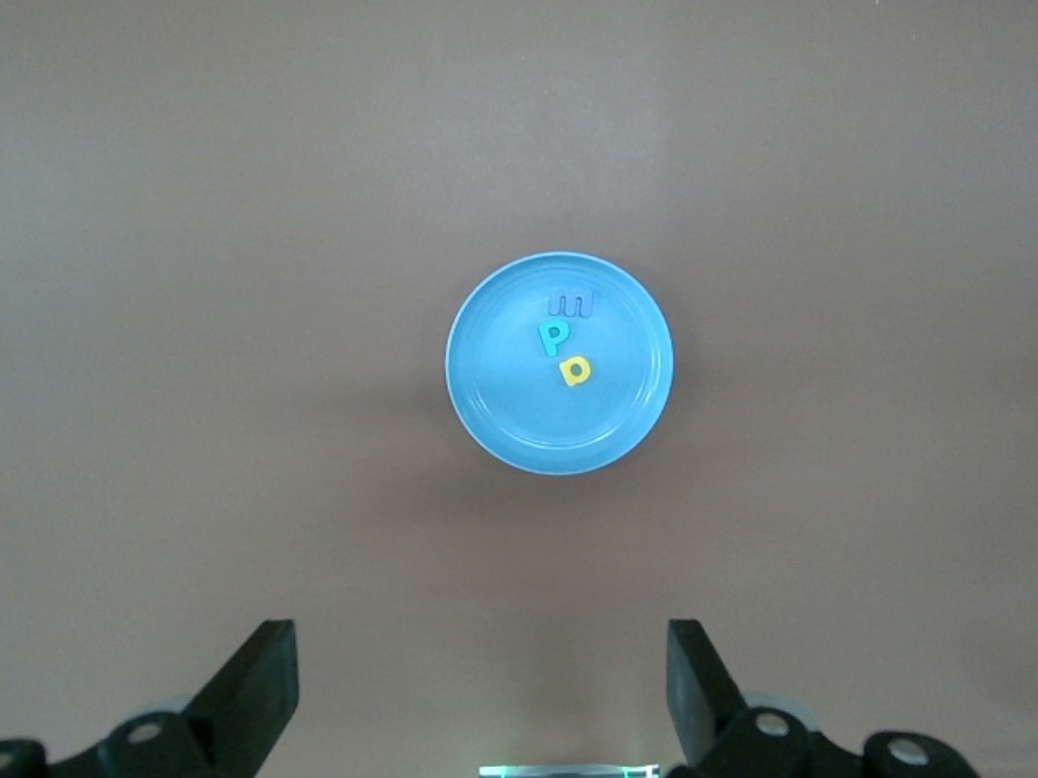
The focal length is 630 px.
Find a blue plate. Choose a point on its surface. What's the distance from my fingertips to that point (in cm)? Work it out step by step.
Where the fingertips would meet: at (484, 633), depth ≈ 16.4 cm
Blue plate: at (560, 352), depth ≈ 55.7 cm
Forward = object depth - fingertip depth = 55.7 - 16.4 = 39.3 cm
Right of the fingertips ≈ 4.2 cm
Down from the fingertips ≈ -10.1 cm
Straight-line distance = √(forward² + right² + down²) = √(39.3² + 4.2² + (-10.1)²) = 40.8 cm
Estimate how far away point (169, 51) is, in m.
0.510
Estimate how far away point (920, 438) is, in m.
0.580
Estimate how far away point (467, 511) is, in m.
0.601
